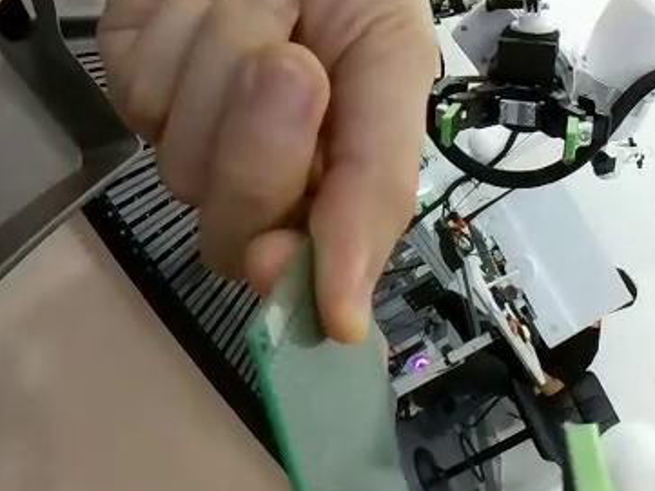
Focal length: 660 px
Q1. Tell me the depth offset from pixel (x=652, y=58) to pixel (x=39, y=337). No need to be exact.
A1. Looks like -25 cm.

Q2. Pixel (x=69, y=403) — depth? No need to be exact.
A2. Pixel (x=69, y=403) sits about 45 cm away.

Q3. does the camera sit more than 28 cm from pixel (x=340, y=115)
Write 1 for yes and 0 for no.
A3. 0

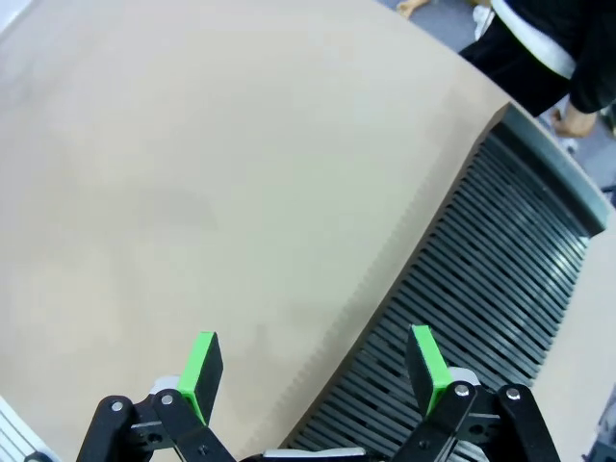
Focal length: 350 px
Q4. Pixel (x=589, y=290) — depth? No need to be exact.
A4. Pixel (x=589, y=290) sits about 31 cm away.

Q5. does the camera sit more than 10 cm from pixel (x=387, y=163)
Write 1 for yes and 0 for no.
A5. 1

